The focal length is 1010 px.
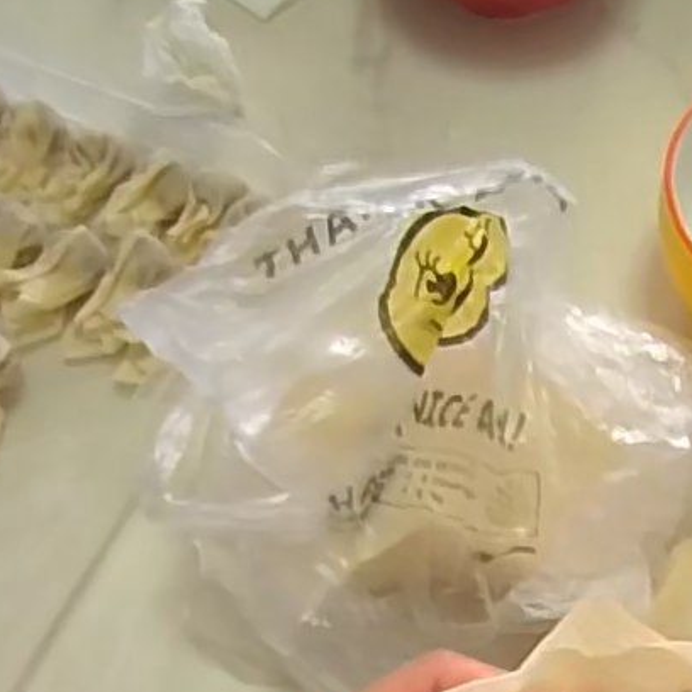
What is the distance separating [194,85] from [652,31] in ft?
0.714

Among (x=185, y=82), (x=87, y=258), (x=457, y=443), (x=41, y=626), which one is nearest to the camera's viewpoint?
(x=457, y=443)

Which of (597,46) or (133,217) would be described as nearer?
(133,217)

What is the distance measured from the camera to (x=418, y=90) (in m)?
0.475

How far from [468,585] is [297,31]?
307mm

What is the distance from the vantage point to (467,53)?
48.4cm

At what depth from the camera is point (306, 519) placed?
0.308m

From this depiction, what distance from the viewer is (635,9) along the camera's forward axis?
48.8cm

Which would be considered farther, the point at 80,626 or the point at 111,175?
the point at 111,175

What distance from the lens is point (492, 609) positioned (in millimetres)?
294

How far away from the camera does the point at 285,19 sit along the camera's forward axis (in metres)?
0.500

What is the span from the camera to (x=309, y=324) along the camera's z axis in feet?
0.934

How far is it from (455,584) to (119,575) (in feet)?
0.423

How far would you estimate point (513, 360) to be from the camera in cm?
28.3

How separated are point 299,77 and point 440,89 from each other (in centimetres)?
6.5

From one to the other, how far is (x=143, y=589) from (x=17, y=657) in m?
0.046

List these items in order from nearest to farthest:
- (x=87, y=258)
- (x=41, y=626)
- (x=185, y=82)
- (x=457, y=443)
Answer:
(x=457, y=443), (x=41, y=626), (x=87, y=258), (x=185, y=82)

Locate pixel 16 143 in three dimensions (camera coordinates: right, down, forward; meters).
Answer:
(-0.136, -0.083, 0.436)

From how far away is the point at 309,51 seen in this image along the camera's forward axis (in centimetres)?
48.9

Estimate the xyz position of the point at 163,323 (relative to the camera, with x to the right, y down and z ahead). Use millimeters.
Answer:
(-50, -6, 285)

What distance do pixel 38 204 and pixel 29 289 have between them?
4.7 centimetres

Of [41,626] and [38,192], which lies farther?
[38,192]

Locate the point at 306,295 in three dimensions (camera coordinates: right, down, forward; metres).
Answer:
(-0.011, -0.014, 0.282)
